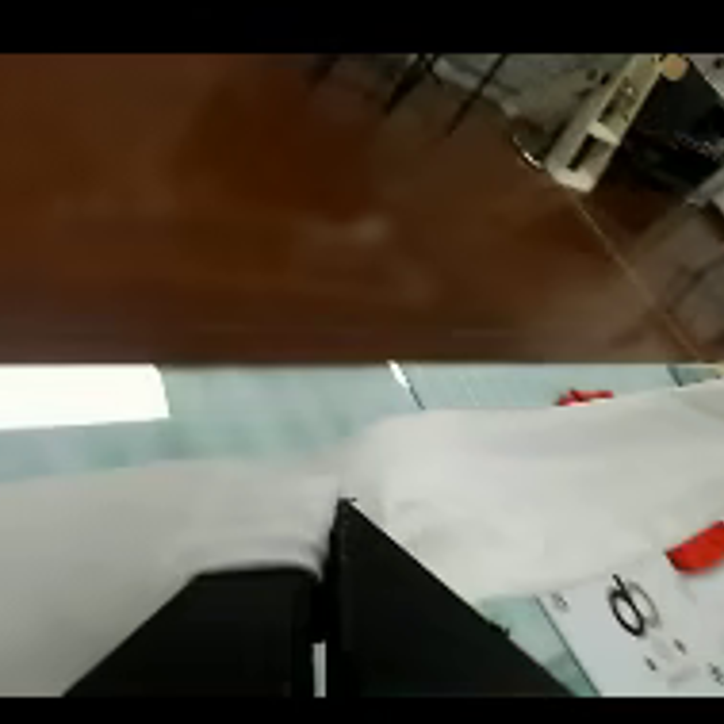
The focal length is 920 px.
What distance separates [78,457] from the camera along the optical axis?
30.39 inches

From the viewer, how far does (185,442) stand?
0.866m

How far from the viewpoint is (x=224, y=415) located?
36.53 inches

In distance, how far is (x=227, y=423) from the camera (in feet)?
3.028
